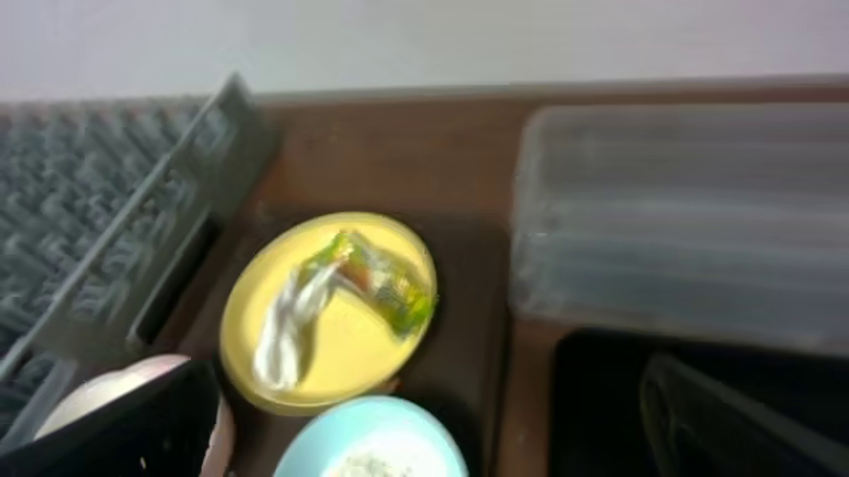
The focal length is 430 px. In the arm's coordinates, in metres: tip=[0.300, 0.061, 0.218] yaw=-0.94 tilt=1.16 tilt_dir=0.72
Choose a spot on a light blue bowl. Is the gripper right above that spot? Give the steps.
Light blue bowl: pixel (369, 415)
Where the gripper would land: below the picture
Error right in the picture ≈ -0.071 m
Error up in the picture ≈ 0.062 m
Picture right, in the arm's axes = (cos(yaw), sin(yaw)) = (cos(-0.94), sin(-0.94)) = (0.590, -0.808)
Picture up, in the arm's axes = (-sin(yaw), cos(yaw)) = (0.808, 0.590)
Move = error right × picture right + error up × picture up = -0.071 × (0.590, -0.808) + 0.062 × (0.808, 0.590) = (0.008, 0.094) m
Goal = tip + move = (0.300, 0.061) + (0.008, 0.094) = (0.308, 0.155) m
Distance to move = √(0.008² + 0.094²) = 0.094 m
Lined up (within 0.02 m)? 0.094 ≥ 0.02, so no
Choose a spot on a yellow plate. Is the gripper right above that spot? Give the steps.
Yellow plate: pixel (361, 355)
Where the gripper would land: below the picture
Error right in the picture ≈ -0.092 m
Error up in the picture ≈ 0.119 m
Picture right, in the arm's axes = (cos(yaw), sin(yaw)) = (cos(-0.94), sin(-0.94)) = (0.590, -0.808)
Picture up, in the arm's axes = (-sin(yaw), cos(yaw)) = (0.808, 0.590)
Move = error right × picture right + error up × picture up = -0.092 × (0.590, -0.808) + 0.119 × (0.808, 0.590) = (0.042, 0.145) m
Goal = tip + move = (0.300, 0.061) + (0.042, 0.145) = (0.342, 0.206) m
Distance to move = √(0.042² + 0.145²) = 0.151 m
Lined up (within 0.02 m)? 0.151 ≥ 0.02, so no
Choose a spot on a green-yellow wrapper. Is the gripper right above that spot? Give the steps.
Green-yellow wrapper: pixel (381, 277)
Where the gripper would land: below the picture
Error right in the picture ≈ -0.075 m
Error up in the picture ≈ 0.184 m
Picture right, in the arm's axes = (cos(yaw), sin(yaw)) = (cos(-0.94), sin(-0.94)) = (0.590, -0.808)
Picture up, in the arm's axes = (-sin(yaw), cos(yaw)) = (0.808, 0.590)
Move = error right × picture right + error up × picture up = -0.075 × (0.590, -0.808) + 0.184 × (0.808, 0.590) = (0.104, 0.169) m
Goal = tip + move = (0.300, 0.061) + (0.104, 0.169) = (0.404, 0.230) m
Distance to move = √(0.104² + 0.169²) = 0.198 m
Lined up (within 0.02 m)? 0.198 ≥ 0.02, so no
